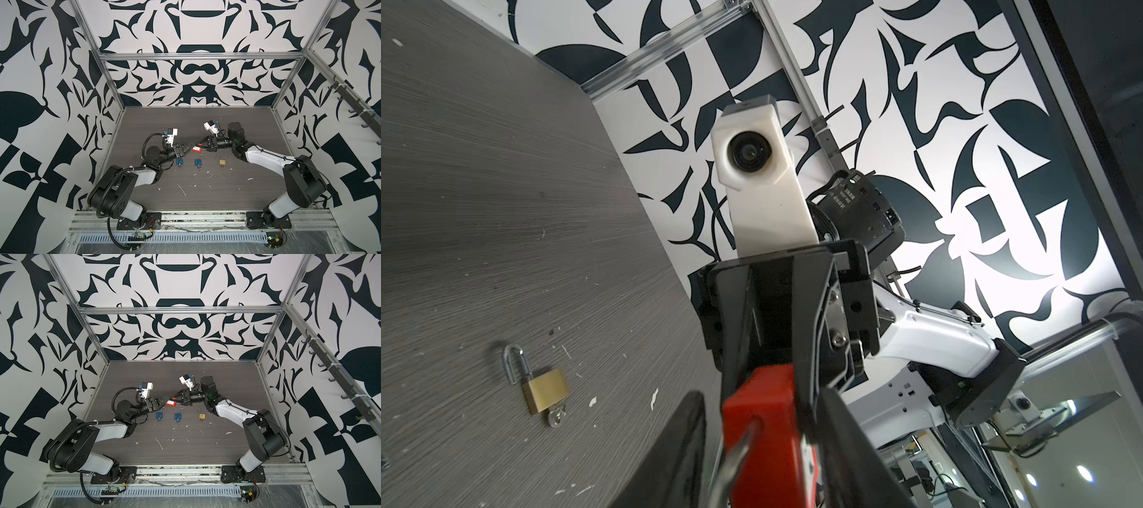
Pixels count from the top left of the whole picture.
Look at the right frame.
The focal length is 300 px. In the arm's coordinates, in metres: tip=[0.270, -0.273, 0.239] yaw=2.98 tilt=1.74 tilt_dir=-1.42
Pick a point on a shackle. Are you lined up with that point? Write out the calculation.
Shackle: pixel (736, 449)
Where the gripper would land if lowered vertically: (755, 410)
Error right in the image ≈ -0.002 m
Error up in the image ≈ -0.012 m
Image right, in the arm's axes = (cos(yaw), sin(yaw)) = (cos(2.98), sin(2.98)) = (-0.987, 0.161)
Image up, in the arm's axes = (-sin(yaw), cos(yaw)) = (-0.161, -0.987)
Move = error right × image right + error up × image up = -0.002 × (-0.987, 0.161) + (-0.012) × (-0.161, -0.987) = (0.004, 0.012) m
Goal = tip + move = (0.270, -0.273) + (0.004, 0.012) = (0.274, -0.261) m
Distance to move = √(0.004² + 0.012²) = 0.013 m
Lined up (within 0.02 m)? 0.013 < 0.02, so yes
